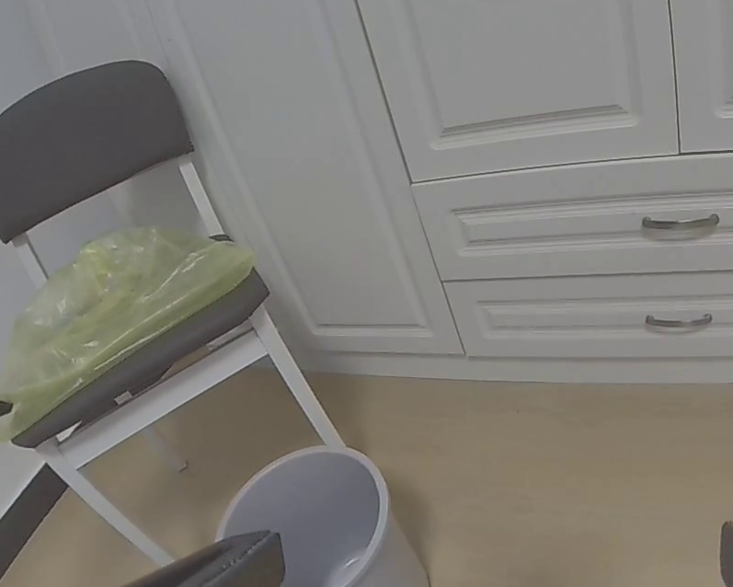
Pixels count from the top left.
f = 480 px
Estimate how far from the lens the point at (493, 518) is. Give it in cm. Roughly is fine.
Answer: 69 centimetres
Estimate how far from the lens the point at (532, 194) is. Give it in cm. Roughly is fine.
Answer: 65 centimetres
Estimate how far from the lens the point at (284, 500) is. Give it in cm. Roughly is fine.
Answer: 64 centimetres
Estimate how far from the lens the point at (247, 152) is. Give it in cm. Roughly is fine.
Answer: 85 centimetres
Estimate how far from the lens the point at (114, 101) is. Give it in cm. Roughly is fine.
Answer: 78 centimetres
